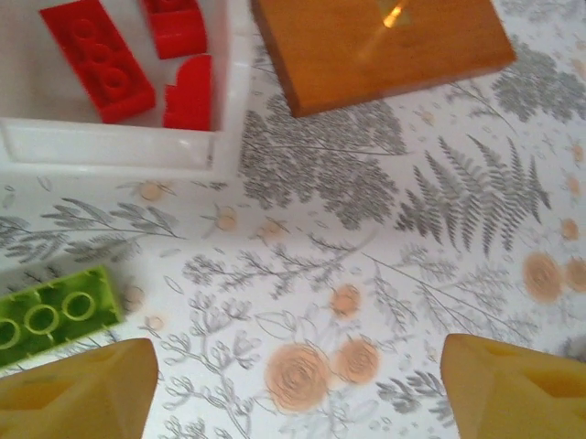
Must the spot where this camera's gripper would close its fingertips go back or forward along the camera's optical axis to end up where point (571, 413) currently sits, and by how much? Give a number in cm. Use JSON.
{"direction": "back", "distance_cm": 3.7}

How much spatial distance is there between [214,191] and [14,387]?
16.4cm

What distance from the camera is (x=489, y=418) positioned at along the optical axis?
7.4 cm

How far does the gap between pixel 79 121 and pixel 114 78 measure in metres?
0.034

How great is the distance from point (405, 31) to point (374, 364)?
0.246 metres

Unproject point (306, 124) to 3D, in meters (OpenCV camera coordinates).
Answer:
(0.007, -0.067, 0.252)

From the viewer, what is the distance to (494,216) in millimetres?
286

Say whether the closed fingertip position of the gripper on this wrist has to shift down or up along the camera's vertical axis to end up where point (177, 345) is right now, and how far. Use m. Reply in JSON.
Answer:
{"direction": "down", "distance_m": 0.035}

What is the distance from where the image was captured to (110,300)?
0.178 metres

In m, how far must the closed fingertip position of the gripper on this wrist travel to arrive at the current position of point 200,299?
0.129

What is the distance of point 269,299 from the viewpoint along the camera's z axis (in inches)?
8.68

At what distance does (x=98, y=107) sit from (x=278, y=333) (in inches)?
6.42

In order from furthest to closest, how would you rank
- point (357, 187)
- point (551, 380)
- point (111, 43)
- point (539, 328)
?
1. point (539, 328)
2. point (357, 187)
3. point (111, 43)
4. point (551, 380)

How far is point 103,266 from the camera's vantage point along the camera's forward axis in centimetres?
17.8

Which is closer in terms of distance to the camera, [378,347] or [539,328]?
[378,347]

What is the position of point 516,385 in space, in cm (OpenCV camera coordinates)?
(4.1, 3.1, 6.5)

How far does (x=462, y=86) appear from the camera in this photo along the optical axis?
30.4cm

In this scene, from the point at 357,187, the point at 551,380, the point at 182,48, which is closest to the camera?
the point at 551,380

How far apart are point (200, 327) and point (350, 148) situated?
0.517 feet

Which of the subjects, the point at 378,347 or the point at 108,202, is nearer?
the point at 108,202

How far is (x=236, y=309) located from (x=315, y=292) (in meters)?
0.051

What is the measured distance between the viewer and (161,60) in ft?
0.749

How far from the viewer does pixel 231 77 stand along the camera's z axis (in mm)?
164

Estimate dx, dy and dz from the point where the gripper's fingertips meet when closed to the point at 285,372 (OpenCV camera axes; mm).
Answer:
(-7, 57, 121)

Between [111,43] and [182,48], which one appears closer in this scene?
[111,43]

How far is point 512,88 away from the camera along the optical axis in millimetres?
322

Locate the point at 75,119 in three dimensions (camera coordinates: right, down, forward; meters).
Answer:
(-0.127, -0.058, 0.205)
